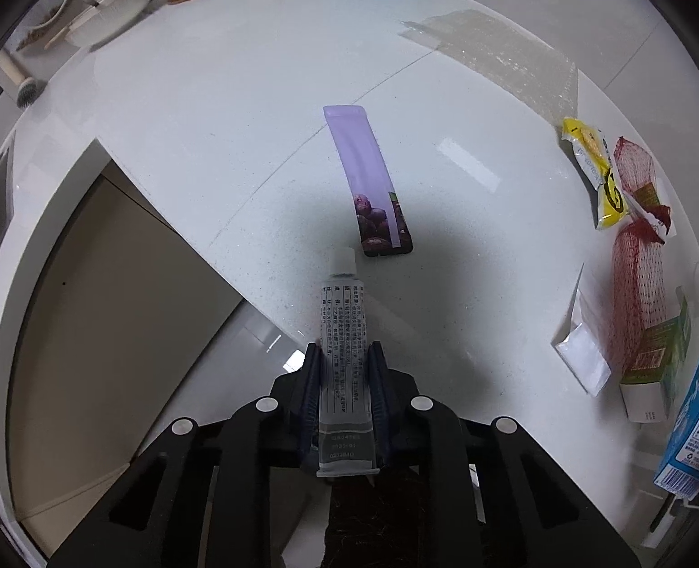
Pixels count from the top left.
Query: From the small tube at pixel [344, 352], how far is pixel [160, 349] in mm? Number only.
Result: 649
Query: Tell me how far into the scene the small tube at pixel [344, 352] sits, measured from the camera. In mm, please. Number only.
Result: 114
Query: Let me know whether pixel [146, 137] is farther from the camera than 300 mm.
Result: No.
Query: Depth estimate for the purple sachet at pixel [368, 180], please. In mm, please. Number only.
Result: 146
Query: How far does pixel [380, 233] lie from the point of view of this shot in mm? Number only.
Result: 138
Query: Depth of pixel [176, 134] from the viewer in mm? Number only.
Result: 151
